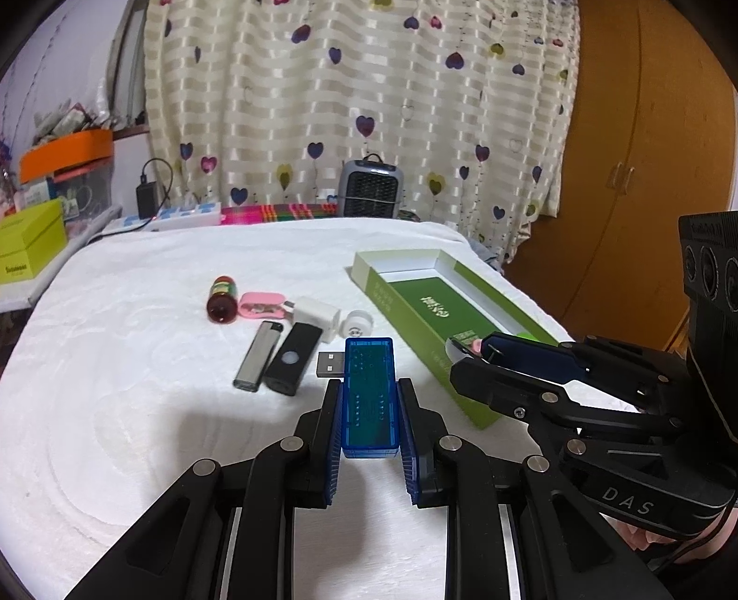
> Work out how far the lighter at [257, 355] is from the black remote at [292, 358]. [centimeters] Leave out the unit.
3.4
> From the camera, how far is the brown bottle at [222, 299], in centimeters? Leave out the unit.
24.0
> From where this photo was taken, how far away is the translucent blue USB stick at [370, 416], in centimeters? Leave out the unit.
10.3
